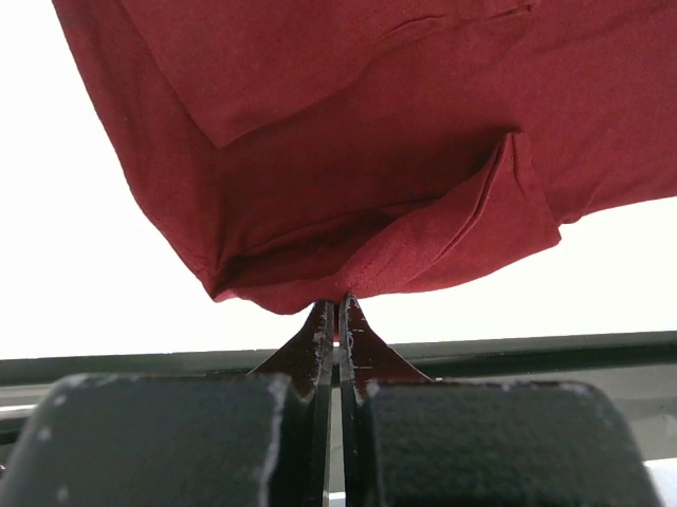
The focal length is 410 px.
How far is pixel (321, 71) from me, looking through this camera in millimeters? 201
Estimate how far from the lens pixel (566, 279) is. [millimeters] 294
I need to know which of pixel (269, 129) and pixel (114, 365) is farther from the camera. pixel (114, 365)
Depth of pixel (478, 261) from the viewer in millimeters? 246
